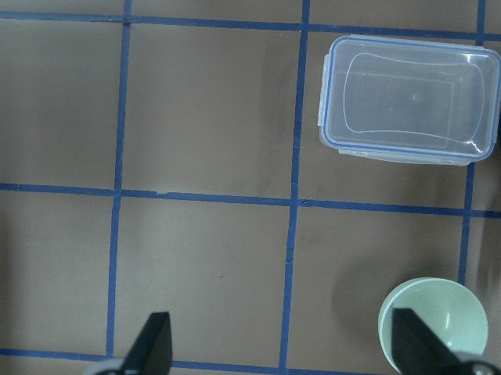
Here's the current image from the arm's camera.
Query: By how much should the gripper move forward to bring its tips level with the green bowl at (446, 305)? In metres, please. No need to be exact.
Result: approx. 0.32 metres
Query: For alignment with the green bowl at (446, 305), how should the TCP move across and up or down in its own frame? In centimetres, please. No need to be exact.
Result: right 25 centimetres, down 13 centimetres
